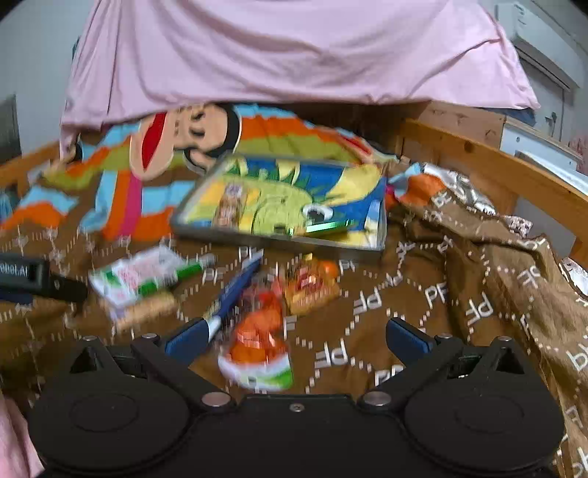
Which one is less deep in the scene, point [186, 196] or point [350, 349]?
point [350, 349]

What's the camera depth reading for point [248, 271]?
350 mm

How far is point [350, 349] located from point [160, 330]?
209 mm

Does point [207, 139] appear deeper in the image than point [160, 330]?
yes

What is the Euclidean distance between point [273, 311] and point [207, 139]?
500 mm

Now find how far point [186, 196] is from point [512, 265].
521 mm

Give me the depth of point [273, 311].
293 mm

